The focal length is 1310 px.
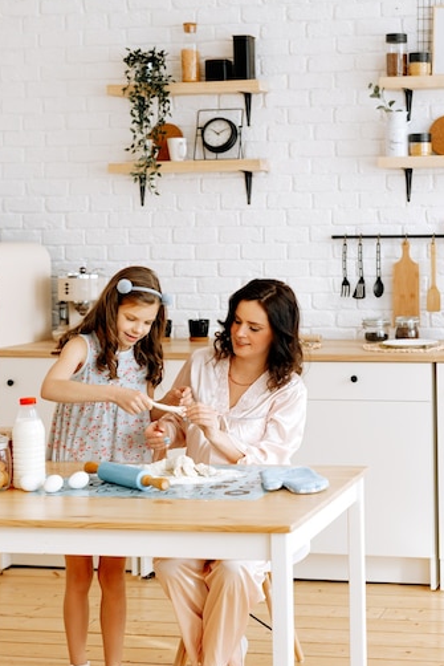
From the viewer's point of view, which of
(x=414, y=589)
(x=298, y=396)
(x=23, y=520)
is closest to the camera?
(x=23, y=520)

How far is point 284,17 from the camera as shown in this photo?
222 inches

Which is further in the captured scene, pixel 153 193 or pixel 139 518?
pixel 153 193

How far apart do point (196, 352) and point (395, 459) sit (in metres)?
1.38

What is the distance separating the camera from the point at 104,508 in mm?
2981

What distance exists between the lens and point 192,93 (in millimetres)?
5692

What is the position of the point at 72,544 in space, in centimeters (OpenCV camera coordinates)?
(-33, 46, 287)

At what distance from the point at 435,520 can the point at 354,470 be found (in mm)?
1650

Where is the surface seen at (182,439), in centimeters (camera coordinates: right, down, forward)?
(-12, 32, 391)

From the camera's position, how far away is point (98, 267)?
592 cm

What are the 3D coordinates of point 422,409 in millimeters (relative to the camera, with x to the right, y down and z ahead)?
(763, 291, 4999)

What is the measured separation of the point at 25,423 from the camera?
3204 millimetres

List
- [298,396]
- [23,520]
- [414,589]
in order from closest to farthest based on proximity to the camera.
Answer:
[23,520] → [298,396] → [414,589]

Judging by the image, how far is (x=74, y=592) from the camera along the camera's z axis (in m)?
3.74

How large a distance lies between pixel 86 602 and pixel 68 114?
2.77 meters

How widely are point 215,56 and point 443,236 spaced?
1266mm

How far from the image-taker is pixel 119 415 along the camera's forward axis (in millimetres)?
3854

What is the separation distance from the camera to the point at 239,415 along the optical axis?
3794mm

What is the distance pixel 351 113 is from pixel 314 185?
341 millimetres

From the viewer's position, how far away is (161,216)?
19.2 ft

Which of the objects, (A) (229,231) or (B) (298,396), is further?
(A) (229,231)

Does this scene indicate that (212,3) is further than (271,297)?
Yes

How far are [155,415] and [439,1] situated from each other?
253cm
